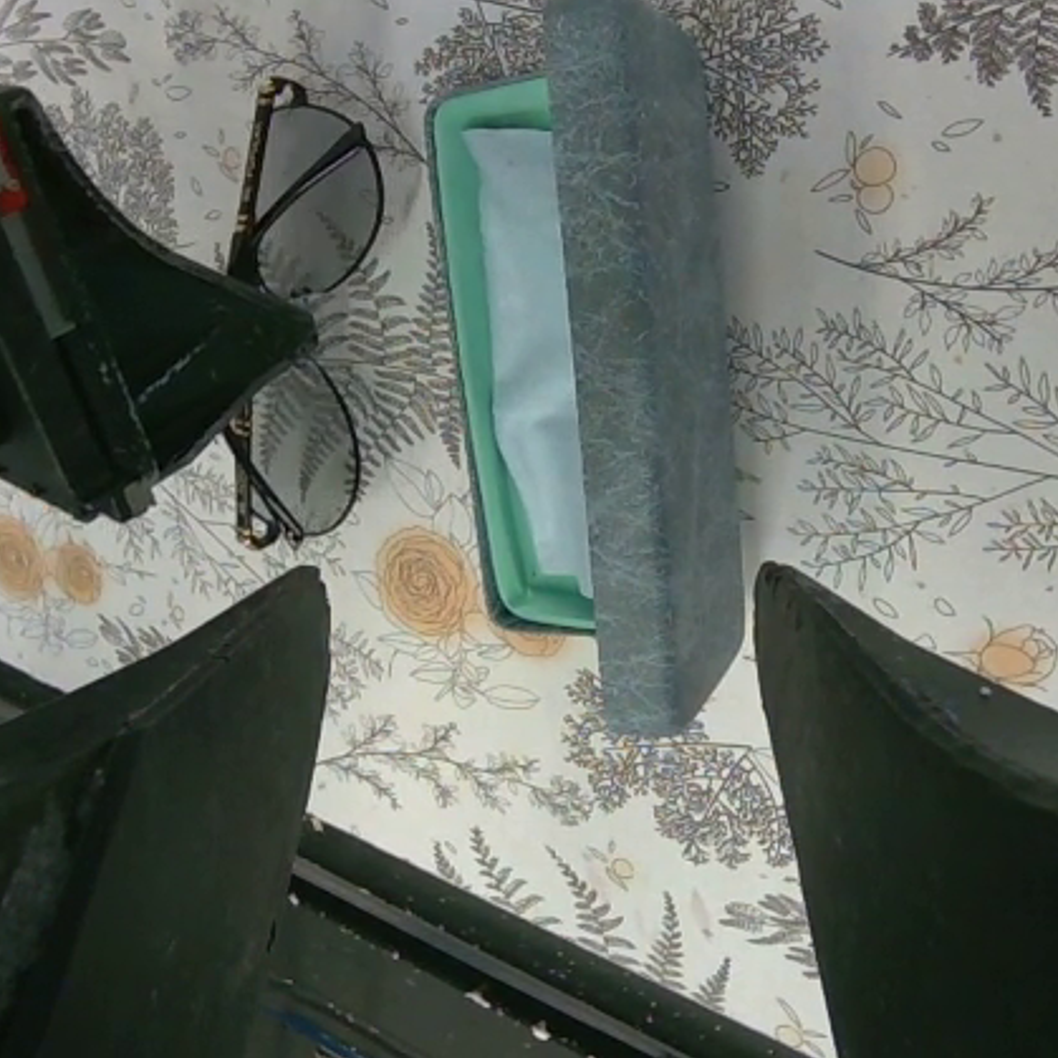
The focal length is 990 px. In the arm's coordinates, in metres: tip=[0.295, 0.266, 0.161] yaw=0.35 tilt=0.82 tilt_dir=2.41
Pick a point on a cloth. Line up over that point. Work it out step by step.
Cloth: pixel (534, 372)
Going straight down, the gripper lands at: (696, 501)
Gap right in the picture ≈ -0.075 m
Gap up in the picture ≈ 0.021 m
Picture right, in the arm's axes = (cos(yaw), sin(yaw)) = (cos(0.35), sin(0.35)) = (0.939, 0.343)
Picture up, in the arm's axes = (-sin(yaw), cos(yaw)) = (-0.343, 0.939)
Move = gap right × picture right + gap up × picture up = -0.075 × (0.939, 0.343) + 0.021 × (-0.343, 0.939) = (-0.078, -0.006) m
Goal = tip + move = (0.295, 0.266) + (-0.078, -0.006) = (0.217, 0.260) m
Length of the move = √((-0.078)² + (-0.006)²) = 0.078 m
Lined up to begin with (within 0.02 m)? 0.078 ≥ 0.02, so no
